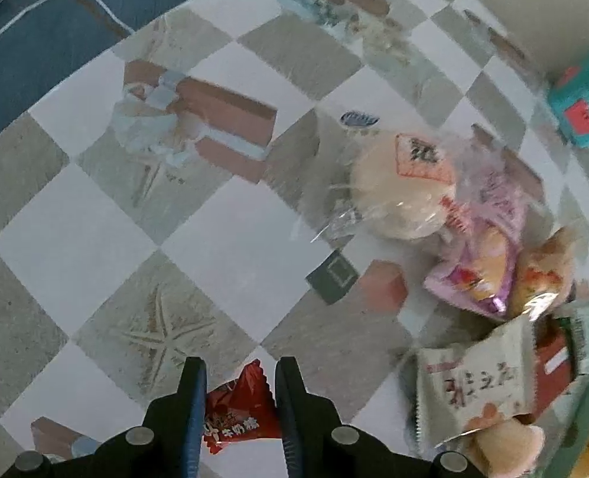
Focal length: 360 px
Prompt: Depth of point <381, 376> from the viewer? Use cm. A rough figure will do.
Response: 18

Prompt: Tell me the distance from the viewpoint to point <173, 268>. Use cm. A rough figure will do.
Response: 16

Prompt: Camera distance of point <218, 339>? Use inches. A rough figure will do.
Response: 6

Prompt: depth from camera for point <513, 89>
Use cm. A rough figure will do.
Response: 29

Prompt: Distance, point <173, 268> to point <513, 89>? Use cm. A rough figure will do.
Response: 35

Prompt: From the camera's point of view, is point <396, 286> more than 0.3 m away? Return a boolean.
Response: False

